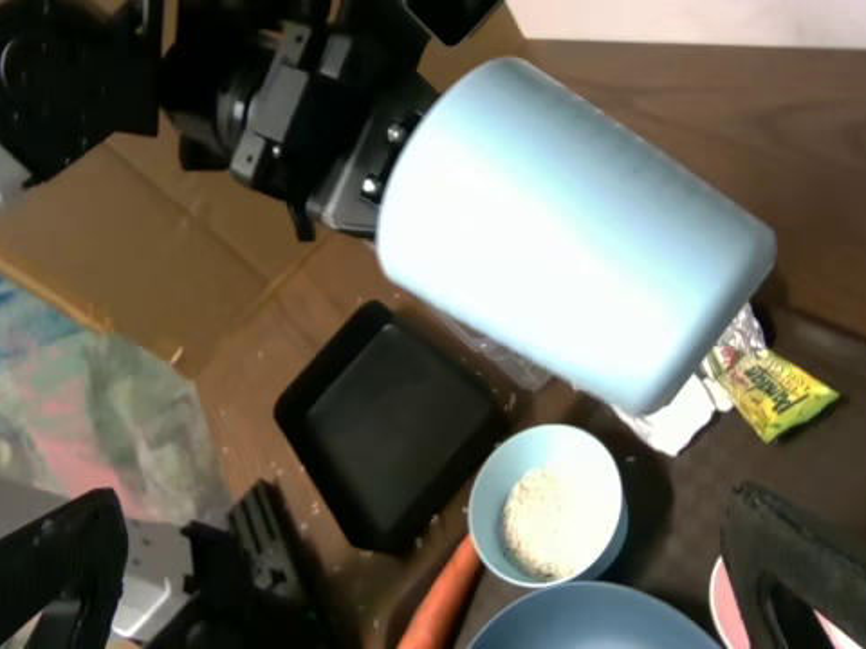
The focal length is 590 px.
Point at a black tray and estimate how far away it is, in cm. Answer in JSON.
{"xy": [392, 422], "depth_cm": 62.7}
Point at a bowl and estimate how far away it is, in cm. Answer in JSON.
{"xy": [552, 444], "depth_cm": 45.3}
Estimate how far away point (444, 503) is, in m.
0.524
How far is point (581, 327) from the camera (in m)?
0.139
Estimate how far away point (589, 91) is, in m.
0.789
